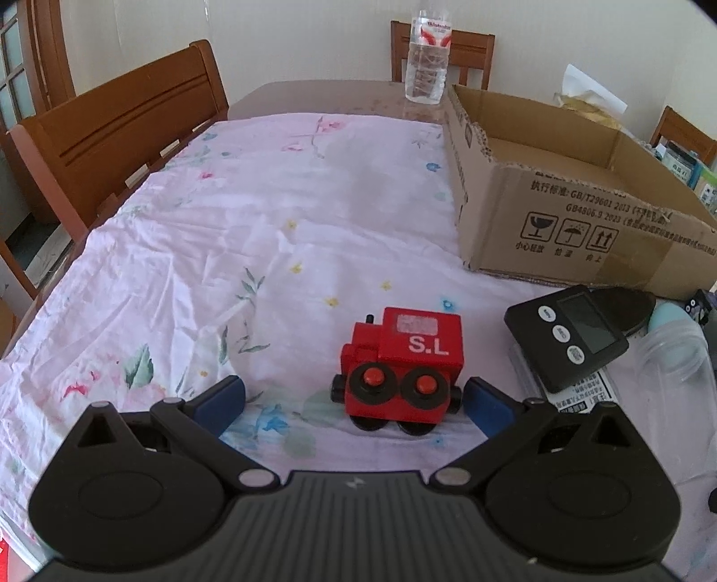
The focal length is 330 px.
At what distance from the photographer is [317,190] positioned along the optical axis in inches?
10.07

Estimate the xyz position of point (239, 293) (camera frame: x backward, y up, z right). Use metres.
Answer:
(-0.183, 0.004, -0.065)

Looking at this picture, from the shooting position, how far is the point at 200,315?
0.172 metres

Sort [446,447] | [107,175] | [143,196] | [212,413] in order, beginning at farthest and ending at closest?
[107,175] > [143,196] > [446,447] > [212,413]

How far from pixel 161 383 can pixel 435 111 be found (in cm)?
49.1

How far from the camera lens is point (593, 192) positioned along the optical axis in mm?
141

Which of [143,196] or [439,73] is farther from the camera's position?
[439,73]

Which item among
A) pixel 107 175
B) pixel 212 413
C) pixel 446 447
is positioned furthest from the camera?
pixel 107 175

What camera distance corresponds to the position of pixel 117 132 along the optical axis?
0.326 metres

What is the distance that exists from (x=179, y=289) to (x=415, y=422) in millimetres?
154

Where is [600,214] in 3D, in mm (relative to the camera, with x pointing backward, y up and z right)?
(-150, 50, 142)

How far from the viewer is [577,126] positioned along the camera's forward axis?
1.000ft

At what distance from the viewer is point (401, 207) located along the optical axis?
0.245 meters

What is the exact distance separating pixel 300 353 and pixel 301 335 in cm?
1.1

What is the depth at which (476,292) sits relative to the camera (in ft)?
0.629

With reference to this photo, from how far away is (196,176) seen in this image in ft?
0.941

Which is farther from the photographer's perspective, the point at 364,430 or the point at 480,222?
the point at 480,222

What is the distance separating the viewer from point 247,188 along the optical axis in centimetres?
26.4

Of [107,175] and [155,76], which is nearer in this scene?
[107,175]

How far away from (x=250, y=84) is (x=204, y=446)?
146.9 cm

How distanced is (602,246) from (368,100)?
1.441 ft

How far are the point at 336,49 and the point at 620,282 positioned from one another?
1283mm

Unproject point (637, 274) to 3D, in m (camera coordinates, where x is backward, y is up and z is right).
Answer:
(-0.174, 0.019, 0.201)
